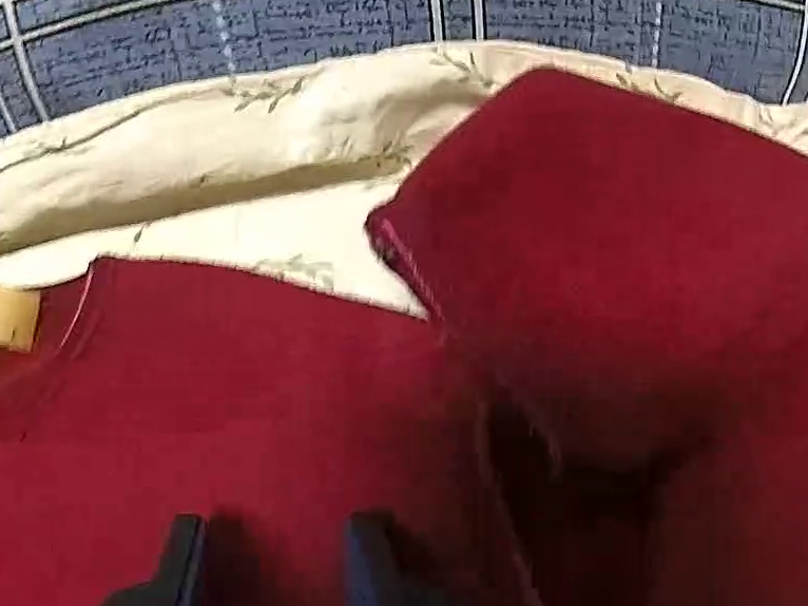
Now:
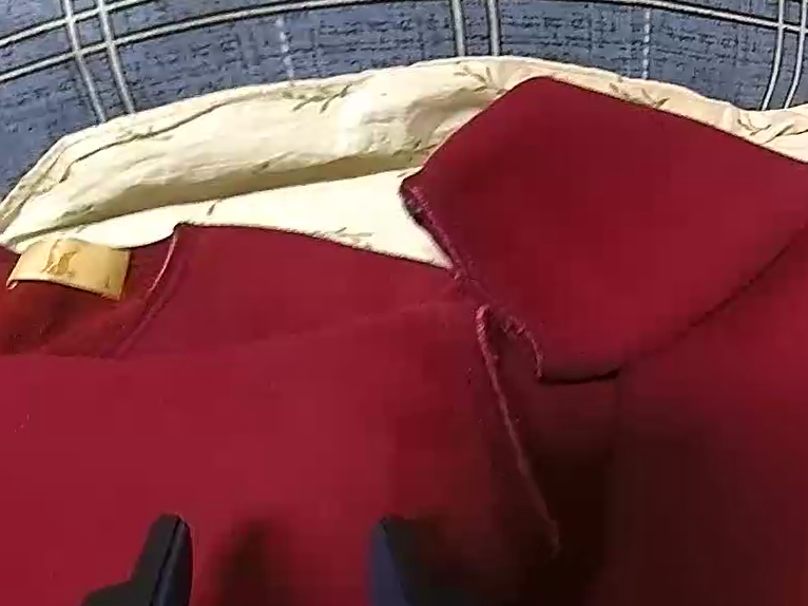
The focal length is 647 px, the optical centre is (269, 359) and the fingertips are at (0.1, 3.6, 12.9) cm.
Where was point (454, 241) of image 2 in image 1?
[439, 287]
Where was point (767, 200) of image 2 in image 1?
[805, 216]
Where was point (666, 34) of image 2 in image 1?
[680, 15]
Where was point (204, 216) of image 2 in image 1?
[128, 246]
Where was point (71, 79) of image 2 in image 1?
out of view
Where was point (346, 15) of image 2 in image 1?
out of view
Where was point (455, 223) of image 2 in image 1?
[441, 253]
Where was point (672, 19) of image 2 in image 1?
out of view
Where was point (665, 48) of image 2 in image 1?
[678, 31]
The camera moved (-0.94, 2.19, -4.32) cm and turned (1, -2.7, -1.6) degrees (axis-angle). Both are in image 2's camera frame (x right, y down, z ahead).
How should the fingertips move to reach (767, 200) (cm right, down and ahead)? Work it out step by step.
In image 1: (805, 216)
Lens distortion: too large to triangulate
Depth ≈ 15.7 cm
Right of the camera ≈ 15.9 cm
Down from the camera ≈ -5.1 cm
Offset = (right, down, depth) − fingertips = (15.9, -5.1, 15.7) − (0.1, 3.6, 12.9) = (15.8, -8.7, 2.8) cm
Between the fingers? no
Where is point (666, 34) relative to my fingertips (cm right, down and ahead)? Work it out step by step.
In image 1: (680, 15)
Lens distortion: large, but it has little effect on this depth
Without the rotation = (680, 15) rotated by (-1, 2.7, 1.6) degrees = (730, 31)
Disparity in x = 730 − 666 = 64 px
Pixels from centre = 730 − 269 = 461 px
Depth = (focal length × move right − pixels from centre × move ahead) ÷ disparity = (647 × (-0.94) − 461 × (-4.32)) ÷ 64 = (-608.18 − (-1991.52)) ÷ 64 = 1383.34 ÷ 64 = 21.6 cm
Right of the camera ≈ 17.2 cm
Down from the camera ≈ -14.1 cm
Offset = (right, down, depth) − fingertips = (17.2, -14.1, 21.6) − (0.1, 3.6, 12.9) = (17.1, -17.7, 8.7) cm
Between the fingers? no
